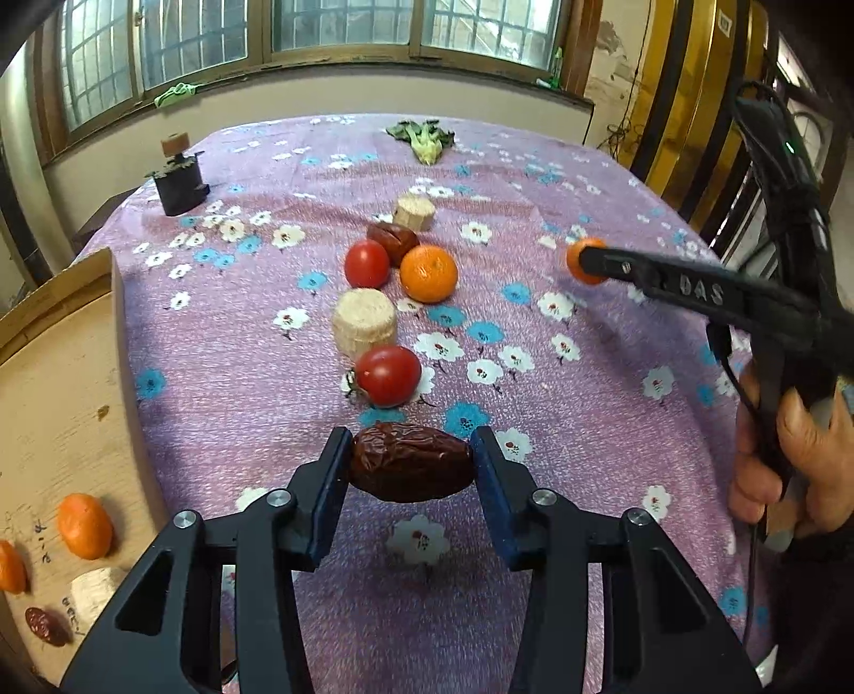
### Give me the width of the tomato at (x=389, y=369), please. Give it in mm. Answer in a sentence.
That'd be about 30 mm.

### Which is at less depth: the wrinkled red date at (x=404, y=463) or the tomato at (x=389, y=369)? Tell me briefly.
The wrinkled red date, it seems.

### How far does the wrinkled red date at (x=404, y=463) sit from the tomato at (x=389, y=369)? Give it in mm. Answer in a sentence.
My estimate is 56 mm.

